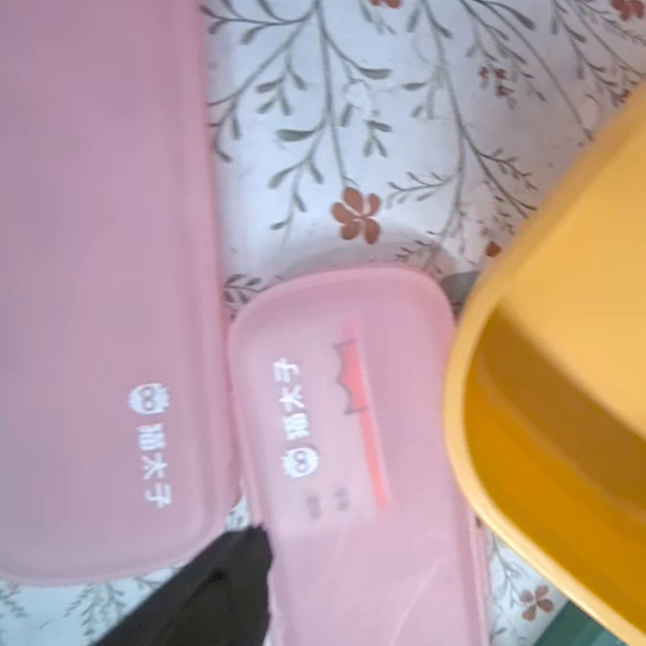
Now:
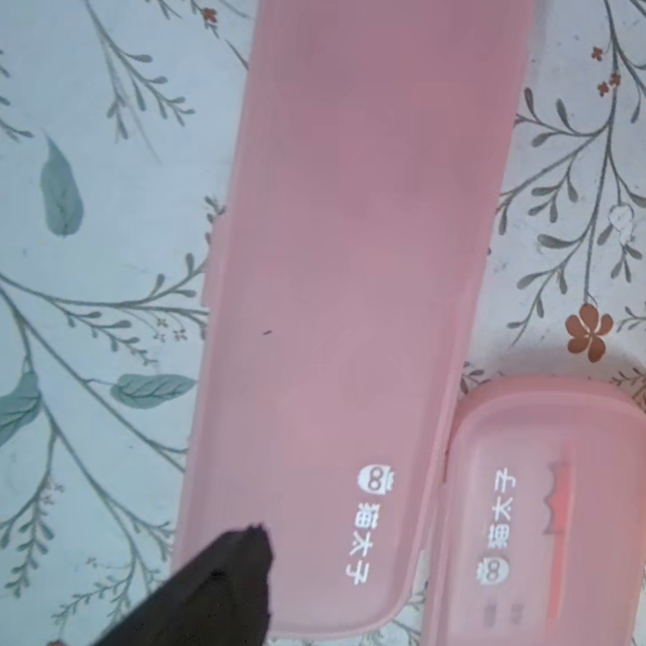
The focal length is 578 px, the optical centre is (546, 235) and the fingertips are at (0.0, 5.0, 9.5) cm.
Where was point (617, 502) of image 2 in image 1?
[413, 365]
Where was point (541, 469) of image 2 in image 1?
[324, 352]
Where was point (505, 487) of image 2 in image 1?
[288, 376]
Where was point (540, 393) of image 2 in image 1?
[305, 279]
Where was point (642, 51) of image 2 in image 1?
out of view
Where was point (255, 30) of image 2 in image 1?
out of view
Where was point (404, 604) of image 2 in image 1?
[224, 514]
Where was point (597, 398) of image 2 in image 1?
[367, 270]
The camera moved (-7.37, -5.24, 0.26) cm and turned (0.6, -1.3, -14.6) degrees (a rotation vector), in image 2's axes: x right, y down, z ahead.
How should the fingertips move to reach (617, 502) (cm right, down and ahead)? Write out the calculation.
In image 1: (413, 365)
Lens distortion: small
With the camera's turn undone = (413, 365) rotated by (-0.6, 1.3, 14.6) degrees = (397, 335)
Disparity in x = 397 - 617 = -220 px
Pixels from centre = 397 - 546 = -149 px
Depth = (focal length × move right - pixels from centre × move ahead) / disparity = (578 × (-7.37) - (-149) × 0.26) / (-220) = (-4259.86 - (-38.74)) / (-220) = -4221.12 / (-220) = 19.2 cm
Right of the camera ≈ 2.4 cm
Down from the camera ≈ 8.3 cm
Offset = (right, down, depth) - fingertips = (2.4, 8.3, 19.2) - (0.0, 5.0, 9.5) = (2.4, 3.3, 9.7) cm
Is that point where the fingertips would close? no
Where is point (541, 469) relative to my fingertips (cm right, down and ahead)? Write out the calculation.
In image 1: (324, 352)
Lens distortion: small
With the camera's turn undone = (324, 352) rotated by (-0.6, 1.3, 14.6) degrees = (316, 299)
Disparity in x = 316 - 541 = -225 px
Pixels from centre = 316 - 546 = -230 px
Depth = (focal length × move right - pixels from centre × move ahead) / disparity = (578 × (-7.37) - (-230) × 0.26) / (-225) = (-4259.86 - (-59.8)) / (-225) = -4200.06 / (-225) = 18.7 cm
Right of the camera ≈ -0.1 cm
Down from the camera ≈ 7.1 cm
Offset = (right, down, depth) - fingertips = (-0.1, 7.1, 18.7) - (0.0, 5.0, 9.5) = (-0.1, 2.1, 9.2) cm
Is that point where the fingertips would close? no
